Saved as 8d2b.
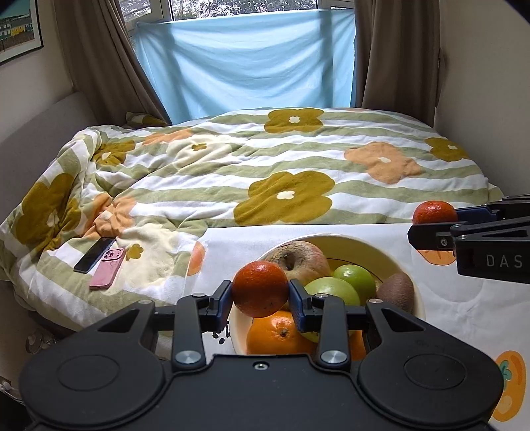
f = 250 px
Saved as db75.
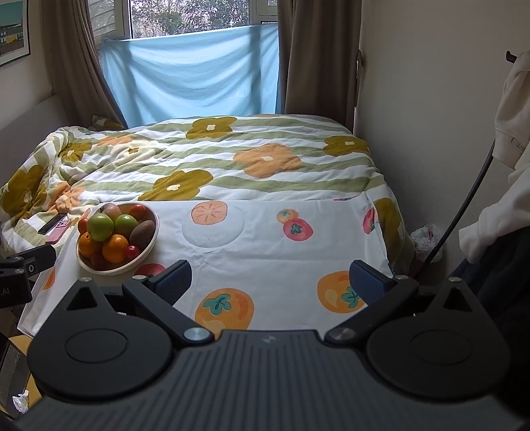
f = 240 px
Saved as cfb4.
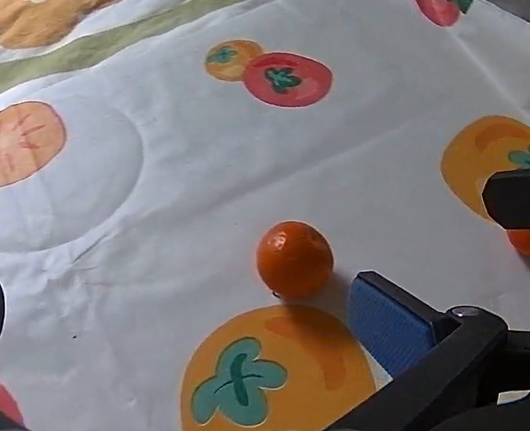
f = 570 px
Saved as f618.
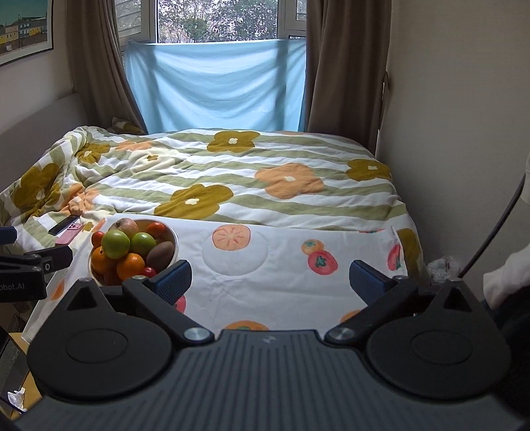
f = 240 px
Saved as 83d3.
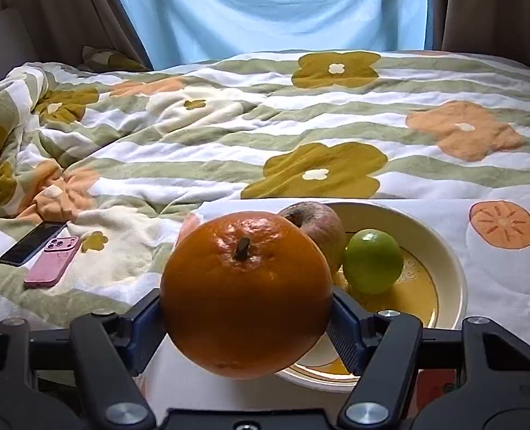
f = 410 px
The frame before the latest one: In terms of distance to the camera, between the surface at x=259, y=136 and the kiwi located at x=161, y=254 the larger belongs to the surface at x=259, y=136.
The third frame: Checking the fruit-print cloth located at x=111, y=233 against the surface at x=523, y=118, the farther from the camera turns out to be the surface at x=523, y=118.
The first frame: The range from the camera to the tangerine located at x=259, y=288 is 13.6 centimeters.
